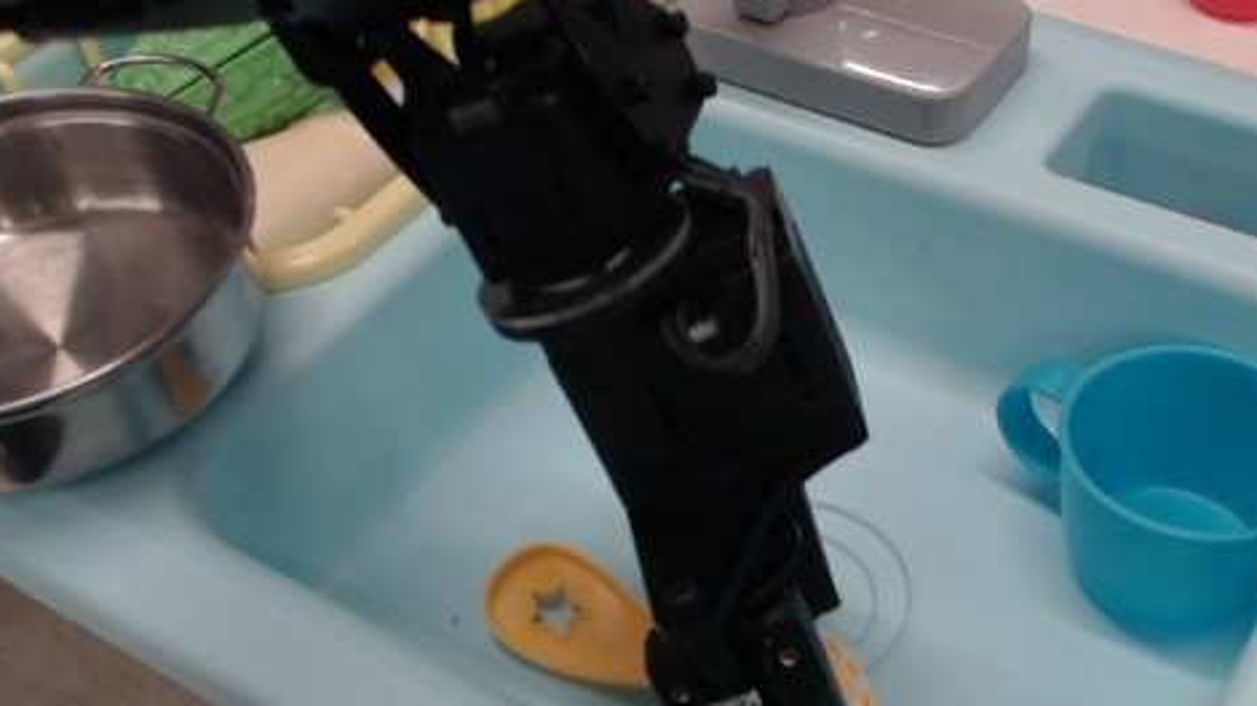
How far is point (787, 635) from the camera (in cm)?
27.8
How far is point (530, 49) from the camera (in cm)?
27.1
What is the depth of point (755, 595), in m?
0.28
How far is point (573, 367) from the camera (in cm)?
27.8
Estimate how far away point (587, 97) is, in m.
0.26
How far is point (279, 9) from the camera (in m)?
0.23
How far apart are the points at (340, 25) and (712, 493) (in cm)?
10.1
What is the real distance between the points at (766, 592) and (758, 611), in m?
0.005
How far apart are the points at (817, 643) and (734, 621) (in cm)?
2.0
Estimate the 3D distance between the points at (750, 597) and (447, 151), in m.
0.09
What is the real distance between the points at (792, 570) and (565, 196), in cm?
12.0
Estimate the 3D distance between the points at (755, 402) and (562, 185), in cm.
5.1
